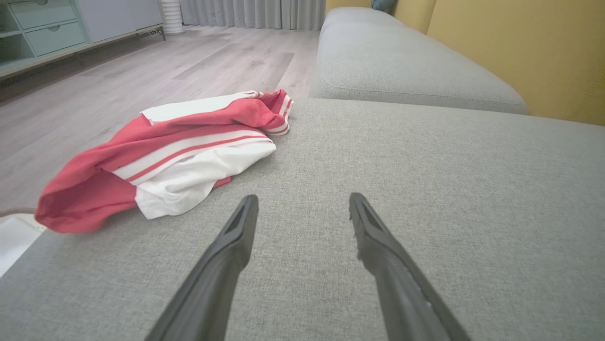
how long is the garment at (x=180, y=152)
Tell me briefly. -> End to end, the garment at (x=180, y=152) spans about 24.5 cm.
